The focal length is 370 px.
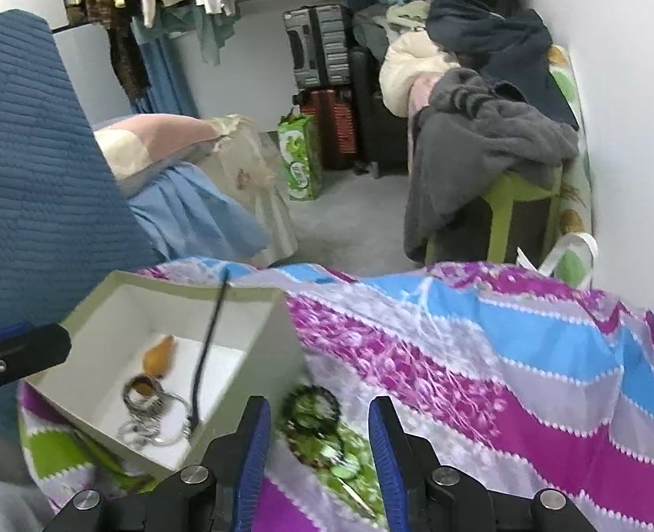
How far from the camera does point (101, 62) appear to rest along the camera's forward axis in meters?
1.80

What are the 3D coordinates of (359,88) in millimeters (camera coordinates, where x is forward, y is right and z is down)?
(1432, 144, -766)

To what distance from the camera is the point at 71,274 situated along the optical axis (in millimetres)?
387

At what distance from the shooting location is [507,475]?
24.2 centimetres

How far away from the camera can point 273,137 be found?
236.7 cm

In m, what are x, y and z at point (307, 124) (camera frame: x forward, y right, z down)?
(1.444, -0.078, -0.593)

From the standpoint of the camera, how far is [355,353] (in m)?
0.38

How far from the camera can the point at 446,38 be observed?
888 millimetres

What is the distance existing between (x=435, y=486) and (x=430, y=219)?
84.2 cm

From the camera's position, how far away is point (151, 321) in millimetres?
436

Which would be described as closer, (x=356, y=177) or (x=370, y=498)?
(x=370, y=498)

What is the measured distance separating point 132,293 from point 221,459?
394 millimetres

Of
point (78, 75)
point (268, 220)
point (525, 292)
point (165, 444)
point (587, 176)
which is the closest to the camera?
point (165, 444)

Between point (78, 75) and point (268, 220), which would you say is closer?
point (268, 220)

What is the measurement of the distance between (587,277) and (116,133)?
0.84m

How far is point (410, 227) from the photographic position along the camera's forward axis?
3.272 feet

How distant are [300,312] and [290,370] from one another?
0.292ft

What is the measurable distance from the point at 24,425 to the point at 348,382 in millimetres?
343

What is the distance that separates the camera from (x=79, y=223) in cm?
39.7

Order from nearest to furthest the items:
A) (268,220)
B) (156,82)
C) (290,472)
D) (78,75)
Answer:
(290,472)
(268,220)
(78,75)
(156,82)

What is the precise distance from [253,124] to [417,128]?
427 mm

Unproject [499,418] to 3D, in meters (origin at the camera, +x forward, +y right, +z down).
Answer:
(0.276, 0.155, 0.130)
